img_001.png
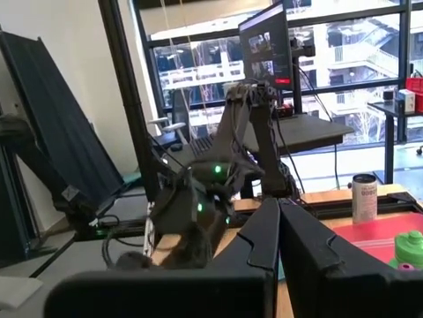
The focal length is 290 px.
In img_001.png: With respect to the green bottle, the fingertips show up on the left side of the frame.
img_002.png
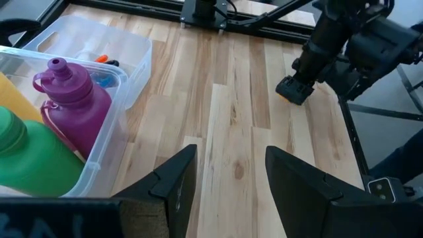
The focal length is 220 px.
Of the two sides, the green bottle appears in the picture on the left.
